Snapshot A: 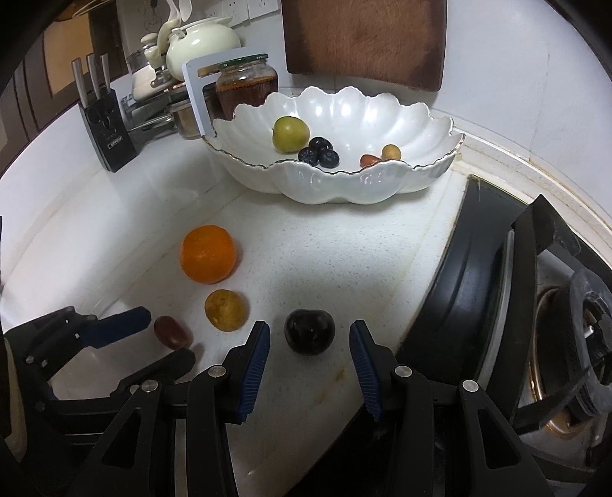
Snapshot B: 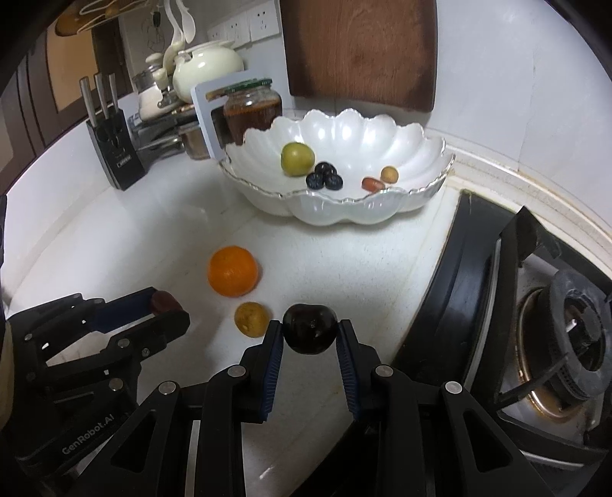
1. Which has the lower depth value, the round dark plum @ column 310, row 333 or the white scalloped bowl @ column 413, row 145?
the round dark plum
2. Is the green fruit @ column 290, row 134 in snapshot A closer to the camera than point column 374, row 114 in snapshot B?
yes
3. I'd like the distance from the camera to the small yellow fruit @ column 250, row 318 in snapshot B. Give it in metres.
approx. 0.162 metres
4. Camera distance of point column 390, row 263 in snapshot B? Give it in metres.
approx. 0.209 metres
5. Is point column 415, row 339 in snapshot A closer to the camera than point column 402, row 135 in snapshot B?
yes
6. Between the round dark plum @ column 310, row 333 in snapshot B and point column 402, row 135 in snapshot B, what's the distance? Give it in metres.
approx. 0.336 metres
